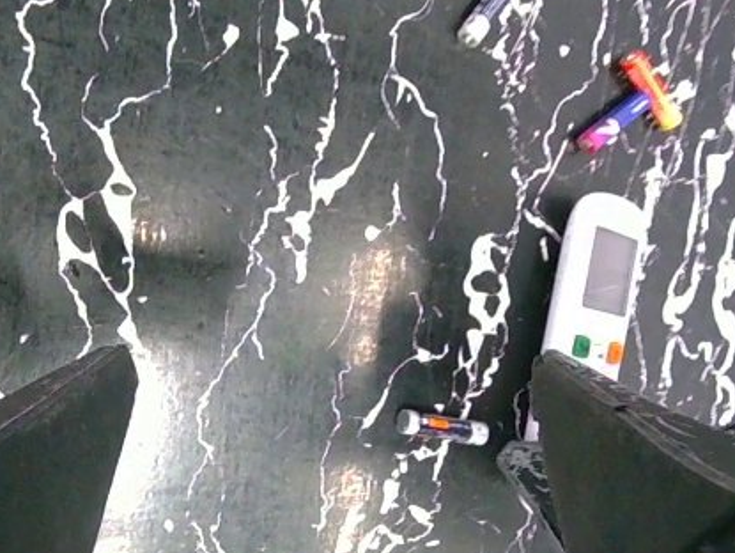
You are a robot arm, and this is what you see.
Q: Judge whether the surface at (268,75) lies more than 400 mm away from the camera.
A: no
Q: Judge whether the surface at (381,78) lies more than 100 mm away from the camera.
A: yes
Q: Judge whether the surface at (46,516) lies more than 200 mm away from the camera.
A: no
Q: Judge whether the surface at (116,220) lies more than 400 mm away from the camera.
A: no
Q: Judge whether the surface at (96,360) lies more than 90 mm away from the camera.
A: yes
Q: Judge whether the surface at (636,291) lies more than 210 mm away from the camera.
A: yes
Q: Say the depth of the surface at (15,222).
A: 211 mm
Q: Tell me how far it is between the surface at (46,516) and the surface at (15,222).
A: 135 mm
